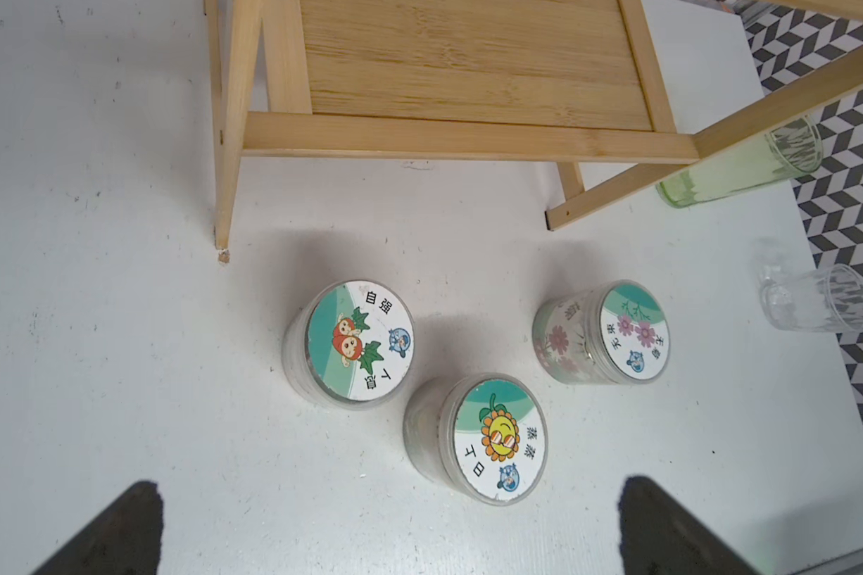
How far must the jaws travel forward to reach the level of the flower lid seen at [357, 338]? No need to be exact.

0.19 meters

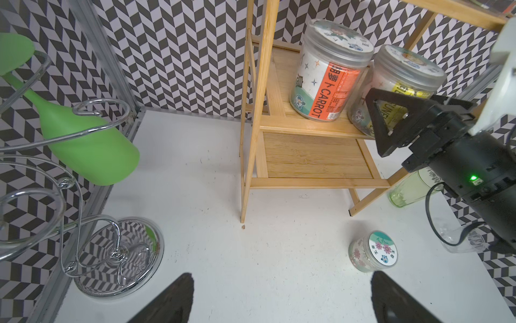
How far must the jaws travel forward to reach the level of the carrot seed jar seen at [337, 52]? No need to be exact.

0.16 meters

